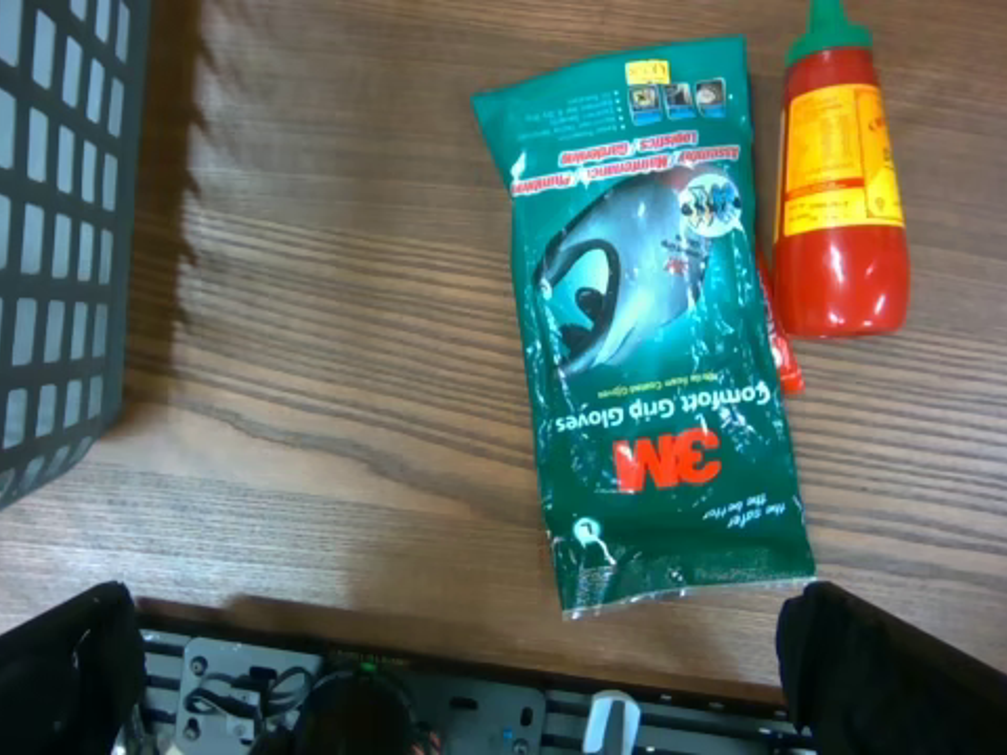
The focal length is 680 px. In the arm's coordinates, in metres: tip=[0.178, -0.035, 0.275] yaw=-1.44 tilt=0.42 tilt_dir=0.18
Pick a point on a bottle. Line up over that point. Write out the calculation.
Bottle: at (840, 248)
Spot straight below the gripper: (480, 417)
Error right in the image: about 0.171 m
Error up in the image: about 0.089 m
Image right, in the arm's axes = (cos(yaw), sin(yaw)) = (cos(-1.44), sin(-1.44)) = (0.130, -0.991)
Image up, in the arm's axes = (-sin(yaw), cos(yaw)) = (0.991, 0.130)
Move = error right * image right + error up * image up = 0.171 * (0.130, -0.991) + 0.089 * (0.991, 0.130) = (0.110, -0.158) m
New position = tip + move = (0.178, -0.035) + (0.110, -0.158) = (0.288, -0.193) m
Distance to move = sqrt(0.110^2 + (-0.158)^2) = 0.193 m
Already lined up (within 0.02 m)? 0.193 >= 0.02, so no
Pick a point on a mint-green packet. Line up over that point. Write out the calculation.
Mint-green packet: at (617, 135)
Spot straight below the gripper: (480, 417)
Error right in the image: about 0.067 m
Error up in the image: about 0.147 m
Image right, in the arm's axes = (cos(yaw), sin(yaw)) = (cos(-1.44), sin(-1.44)) = (0.130, -0.991)
Image up, in the arm's axes = (-sin(yaw), cos(yaw)) = (0.991, 0.130)
Move = error right * image right + error up * image up = 0.067 * (0.130, -0.991) + 0.147 * (0.991, 0.130) = (0.154, -0.047) m
New position = tip + move = (0.178, -0.035) + (0.154, -0.047) = (0.332, -0.082) m
Distance to move = sqrt(0.154^2 + (-0.047)^2) = 0.161 m
Already lined up (within 0.02 m)? 0.161 >= 0.02, so no
